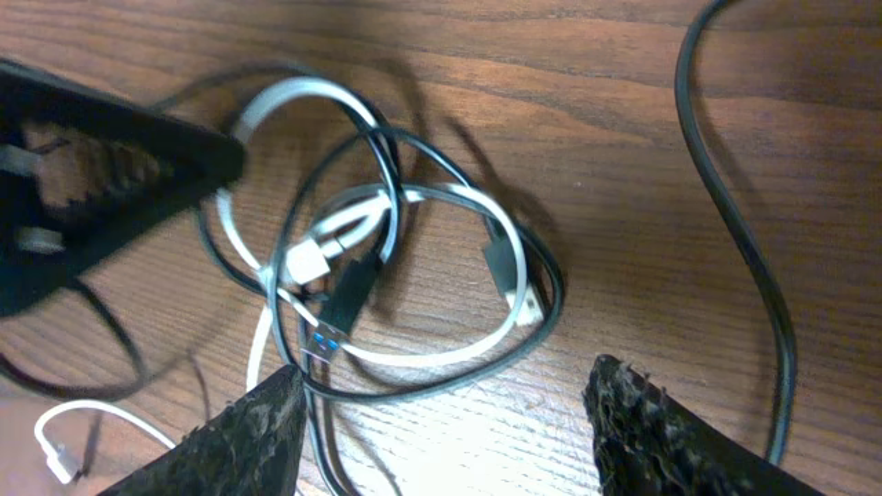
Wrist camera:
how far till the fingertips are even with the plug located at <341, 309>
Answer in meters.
0.079 meters.
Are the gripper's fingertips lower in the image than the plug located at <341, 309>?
Yes.
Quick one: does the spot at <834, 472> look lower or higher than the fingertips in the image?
Lower.
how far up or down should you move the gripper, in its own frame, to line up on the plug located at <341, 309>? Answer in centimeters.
Down 2.5 centimeters.
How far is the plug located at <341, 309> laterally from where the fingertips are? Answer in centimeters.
Left 3.8 centimeters.
